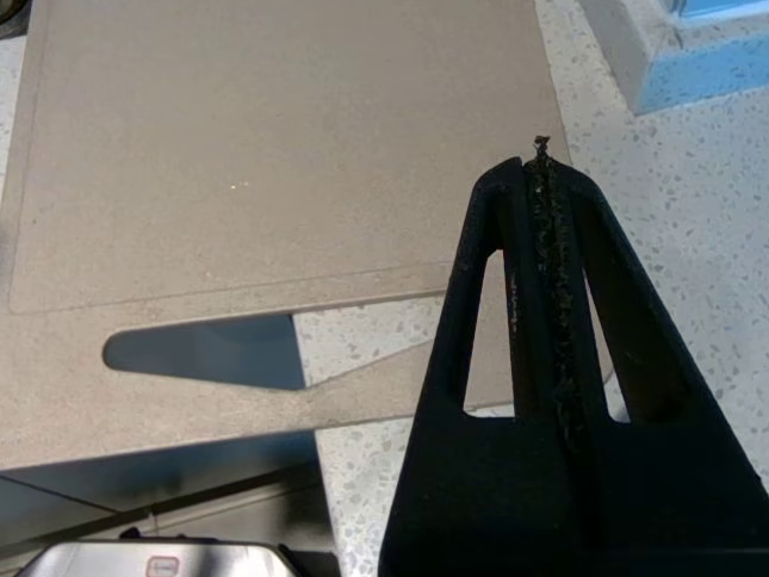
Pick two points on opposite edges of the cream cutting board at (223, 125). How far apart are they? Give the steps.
True size ≈ 25.1 cm
Edges: (10, 145), (556, 96)
Size in pixels = √((556 - 10)² + (145 - 96)²) = 548 px
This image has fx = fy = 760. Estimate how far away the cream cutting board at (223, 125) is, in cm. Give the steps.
Distance = focal length × true size / size in pixels = 760 × 25.1 / 548 = 34.8 cm
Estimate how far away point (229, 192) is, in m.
0.33
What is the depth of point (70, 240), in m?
0.32
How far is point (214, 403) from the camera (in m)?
0.29
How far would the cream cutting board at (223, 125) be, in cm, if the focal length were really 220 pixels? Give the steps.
Distance = focal length × true size / size in pixels = 220 × 25.1 / 548 = 10.1 cm
